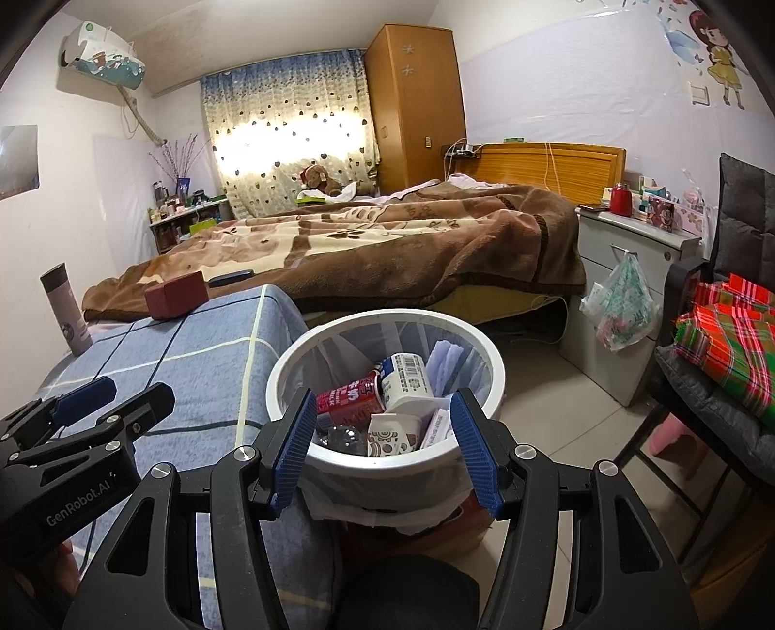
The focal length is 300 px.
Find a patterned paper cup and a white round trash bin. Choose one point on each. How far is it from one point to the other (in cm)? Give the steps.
Patterned paper cup: pixel (390, 436), depth ≈ 26.4 cm
White round trash bin: pixel (290, 368), depth ≈ 32.1 cm
Offset across the image ≈ 12.2 cm
Depth offset = 32.1 - 26.4 = 5.7 cm
Straight-line distance = √(offset across the image² + depth offset²) = √(12.2² + 5.7²) = 13.5 cm
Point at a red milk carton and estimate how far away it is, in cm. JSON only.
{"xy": [346, 399], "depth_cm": 30.9}
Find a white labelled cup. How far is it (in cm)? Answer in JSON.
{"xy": [406, 383], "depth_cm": 28.8}
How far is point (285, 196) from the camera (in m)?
2.517
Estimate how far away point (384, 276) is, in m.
0.749
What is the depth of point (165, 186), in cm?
204.6
